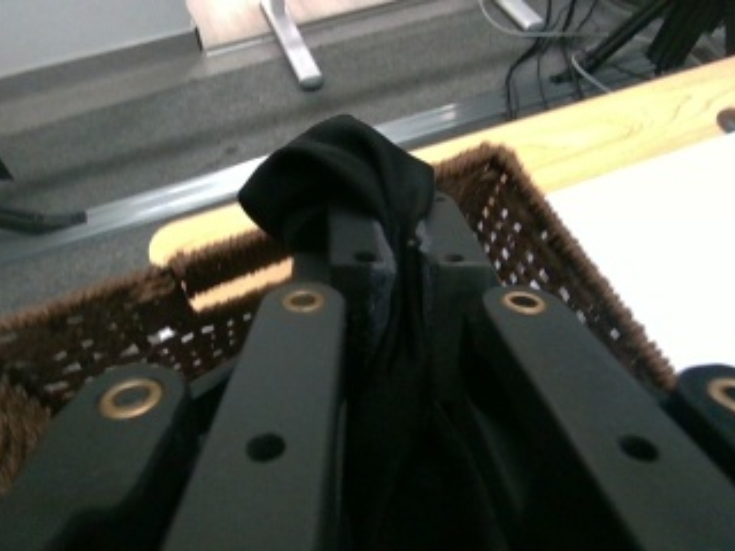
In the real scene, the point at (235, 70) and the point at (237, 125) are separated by 250 mm, point to point.
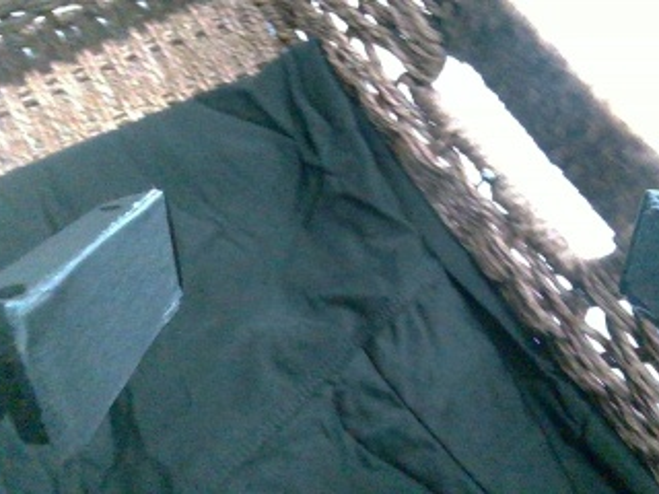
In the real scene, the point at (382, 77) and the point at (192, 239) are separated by 97 mm, point to point.
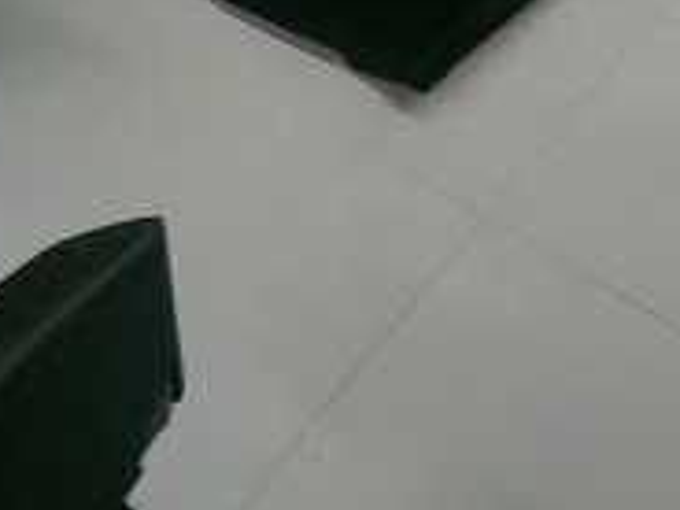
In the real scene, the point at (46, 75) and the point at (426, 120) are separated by 134 mm, point to point.
